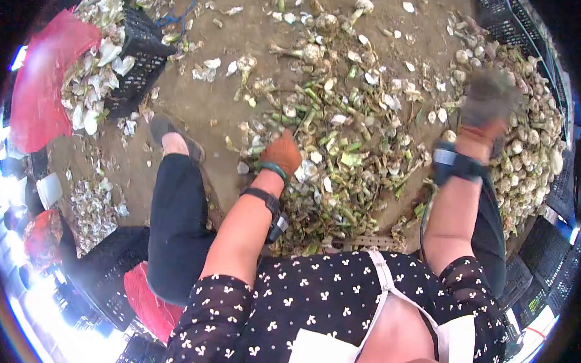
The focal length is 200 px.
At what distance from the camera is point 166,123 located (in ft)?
1.691

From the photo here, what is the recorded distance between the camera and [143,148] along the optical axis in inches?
21.54

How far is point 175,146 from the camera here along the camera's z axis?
450 millimetres

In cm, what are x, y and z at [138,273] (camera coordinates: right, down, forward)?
(-40.4, 24.5, 36.1)

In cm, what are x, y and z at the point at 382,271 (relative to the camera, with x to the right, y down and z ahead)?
(10.5, 10.2, 18.8)

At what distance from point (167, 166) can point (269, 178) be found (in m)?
0.264

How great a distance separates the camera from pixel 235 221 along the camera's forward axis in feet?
0.887

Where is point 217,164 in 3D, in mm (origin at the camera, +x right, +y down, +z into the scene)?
(-219, -50, 558)

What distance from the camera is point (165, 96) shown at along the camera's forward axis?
488mm

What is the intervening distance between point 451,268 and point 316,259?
0.188 meters

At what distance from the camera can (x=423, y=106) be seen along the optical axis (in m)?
0.409

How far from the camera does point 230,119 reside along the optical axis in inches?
19.17

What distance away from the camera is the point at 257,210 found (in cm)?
30.8

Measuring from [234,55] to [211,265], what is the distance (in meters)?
0.485

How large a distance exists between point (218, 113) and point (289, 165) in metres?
0.260

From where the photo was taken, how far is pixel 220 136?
509 mm
